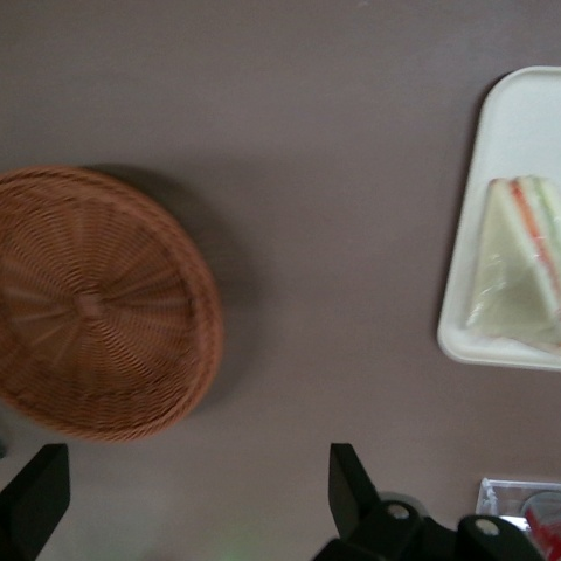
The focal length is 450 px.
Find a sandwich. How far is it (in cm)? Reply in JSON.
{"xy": [534, 269], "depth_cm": 39.4}
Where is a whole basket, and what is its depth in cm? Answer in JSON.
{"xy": [78, 304], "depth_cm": 47.7}
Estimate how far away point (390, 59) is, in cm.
37.0
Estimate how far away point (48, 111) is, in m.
0.42
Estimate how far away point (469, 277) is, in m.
0.43
